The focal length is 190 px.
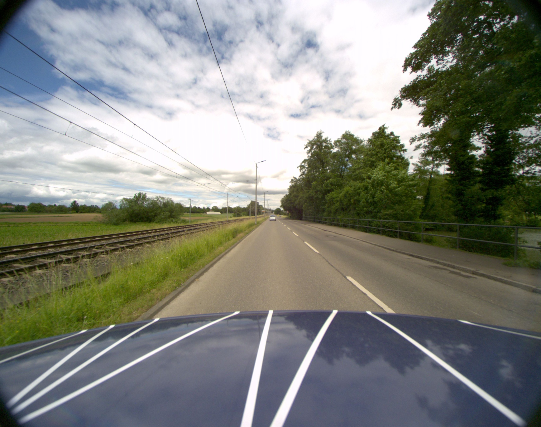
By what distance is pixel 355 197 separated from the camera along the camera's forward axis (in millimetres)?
18329

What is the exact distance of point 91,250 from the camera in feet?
28.5

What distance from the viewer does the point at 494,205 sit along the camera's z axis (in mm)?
11693

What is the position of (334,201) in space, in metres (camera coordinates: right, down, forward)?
(8.14, -1.80, 24.66)

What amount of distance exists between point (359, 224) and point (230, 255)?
550 inches

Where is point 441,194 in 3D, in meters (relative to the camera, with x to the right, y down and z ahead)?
(36.70, -4.65, 40.99)

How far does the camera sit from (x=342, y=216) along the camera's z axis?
21.9 m

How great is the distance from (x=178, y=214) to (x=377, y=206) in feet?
197

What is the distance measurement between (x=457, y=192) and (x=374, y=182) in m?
5.25

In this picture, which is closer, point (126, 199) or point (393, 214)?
point (393, 214)

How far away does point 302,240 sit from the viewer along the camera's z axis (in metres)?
11.9

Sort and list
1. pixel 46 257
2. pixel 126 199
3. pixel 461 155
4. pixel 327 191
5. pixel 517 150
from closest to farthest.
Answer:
pixel 46 257 < pixel 517 150 < pixel 461 155 < pixel 327 191 < pixel 126 199

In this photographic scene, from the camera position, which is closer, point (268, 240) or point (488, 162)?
point (268, 240)

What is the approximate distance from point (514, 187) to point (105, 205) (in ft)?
254

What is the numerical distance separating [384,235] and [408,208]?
265cm

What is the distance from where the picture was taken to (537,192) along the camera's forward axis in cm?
1194

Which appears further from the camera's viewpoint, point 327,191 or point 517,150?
point 327,191

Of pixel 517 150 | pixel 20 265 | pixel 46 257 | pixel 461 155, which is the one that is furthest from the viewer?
pixel 461 155

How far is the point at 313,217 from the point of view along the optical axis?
40572 millimetres

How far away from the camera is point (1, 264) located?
6571 mm

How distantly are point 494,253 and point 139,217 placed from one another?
70.7 metres

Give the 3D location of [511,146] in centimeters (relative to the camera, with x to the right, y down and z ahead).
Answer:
(1387, -400, 1098)

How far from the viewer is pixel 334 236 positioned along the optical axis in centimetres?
1477
